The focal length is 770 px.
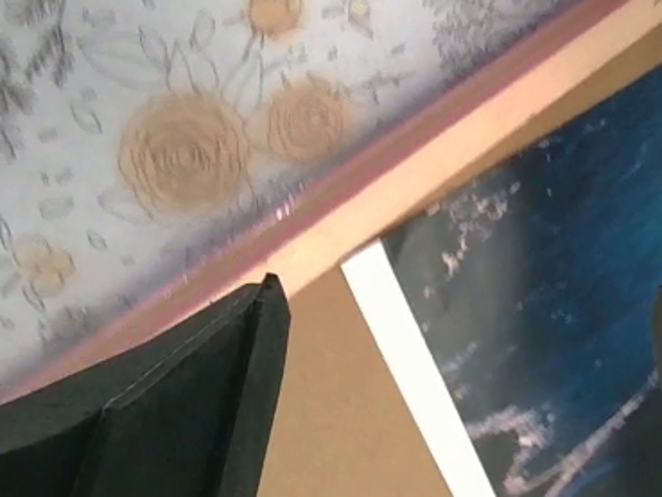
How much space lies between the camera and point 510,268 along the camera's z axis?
0.306 m

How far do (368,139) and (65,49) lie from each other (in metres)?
0.099

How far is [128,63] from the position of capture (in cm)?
24.2

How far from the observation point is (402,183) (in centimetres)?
27.6

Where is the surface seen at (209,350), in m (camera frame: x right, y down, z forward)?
(-0.016, 0.014, 0.112)

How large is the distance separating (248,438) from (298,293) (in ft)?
0.473

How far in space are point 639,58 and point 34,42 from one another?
230mm

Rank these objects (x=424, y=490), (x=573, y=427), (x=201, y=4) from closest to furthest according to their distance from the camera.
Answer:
(x=201, y=4)
(x=424, y=490)
(x=573, y=427)

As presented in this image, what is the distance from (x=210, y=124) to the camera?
10.02 inches

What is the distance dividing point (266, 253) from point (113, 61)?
76 mm

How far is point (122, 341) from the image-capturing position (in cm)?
25.9

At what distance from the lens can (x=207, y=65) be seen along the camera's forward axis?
0.250m

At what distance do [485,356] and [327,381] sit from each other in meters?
0.068

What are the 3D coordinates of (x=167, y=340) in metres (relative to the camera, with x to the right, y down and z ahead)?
(-0.022, 0.013, 0.115)

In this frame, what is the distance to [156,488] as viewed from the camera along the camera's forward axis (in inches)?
3.81

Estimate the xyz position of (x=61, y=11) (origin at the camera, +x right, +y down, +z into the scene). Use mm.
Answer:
(-75, -68, 232)

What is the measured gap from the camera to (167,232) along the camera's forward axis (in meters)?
0.257

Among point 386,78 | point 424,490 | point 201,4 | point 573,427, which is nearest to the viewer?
point 201,4

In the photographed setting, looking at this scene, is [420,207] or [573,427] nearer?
[420,207]

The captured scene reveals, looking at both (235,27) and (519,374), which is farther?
(519,374)

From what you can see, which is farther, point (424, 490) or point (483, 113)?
point (424, 490)

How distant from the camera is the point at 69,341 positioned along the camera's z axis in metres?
0.253

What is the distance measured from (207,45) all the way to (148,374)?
0.168 m
